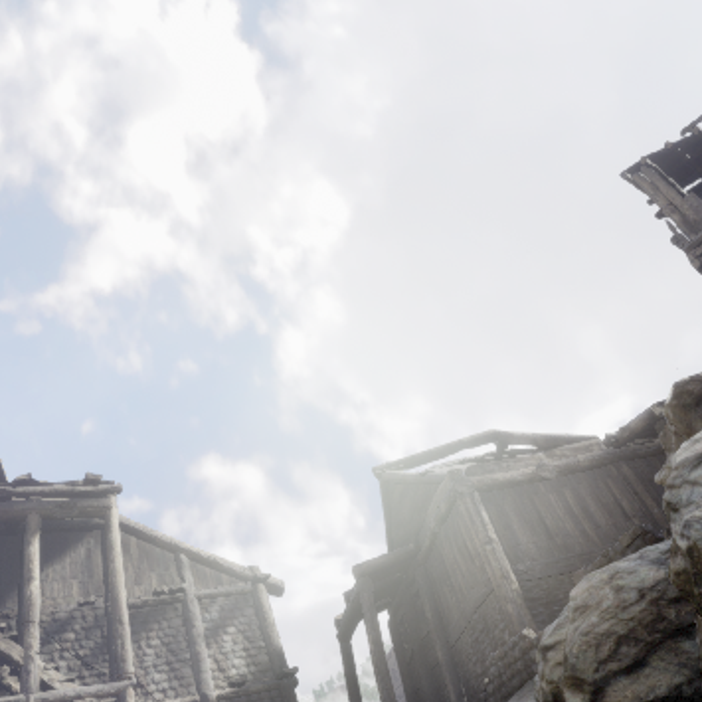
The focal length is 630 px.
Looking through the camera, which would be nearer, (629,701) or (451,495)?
(629,701)

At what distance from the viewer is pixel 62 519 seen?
18953mm

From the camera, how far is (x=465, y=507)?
18.1 metres

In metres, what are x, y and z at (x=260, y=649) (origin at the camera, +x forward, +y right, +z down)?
(21.03, -3.05, 9.16)

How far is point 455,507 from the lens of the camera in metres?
18.9

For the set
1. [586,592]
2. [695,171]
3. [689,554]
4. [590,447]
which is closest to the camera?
[689,554]

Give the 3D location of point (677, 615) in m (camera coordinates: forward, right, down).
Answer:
(6.25, 2.76, 2.23)

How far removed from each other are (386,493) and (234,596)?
6256 mm

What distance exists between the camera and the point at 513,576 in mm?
16862

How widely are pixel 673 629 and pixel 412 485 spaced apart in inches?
622

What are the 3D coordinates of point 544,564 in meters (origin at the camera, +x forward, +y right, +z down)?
(17.43, 4.66, 5.16)

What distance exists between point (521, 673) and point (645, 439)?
10.3 meters

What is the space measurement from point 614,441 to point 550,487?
244cm

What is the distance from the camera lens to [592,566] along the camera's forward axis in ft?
35.3

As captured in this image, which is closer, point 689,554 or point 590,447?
point 689,554

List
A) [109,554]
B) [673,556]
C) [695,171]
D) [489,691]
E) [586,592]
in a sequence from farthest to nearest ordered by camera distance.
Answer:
[109,554] > [695,171] > [489,691] > [586,592] > [673,556]

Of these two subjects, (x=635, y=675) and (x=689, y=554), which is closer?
(x=689, y=554)

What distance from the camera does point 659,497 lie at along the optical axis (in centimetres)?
1944

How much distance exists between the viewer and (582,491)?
19.2 m

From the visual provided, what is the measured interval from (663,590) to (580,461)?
1366 centimetres

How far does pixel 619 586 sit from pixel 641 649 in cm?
63

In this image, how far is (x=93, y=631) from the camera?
19.2 m

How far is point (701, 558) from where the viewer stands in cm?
426
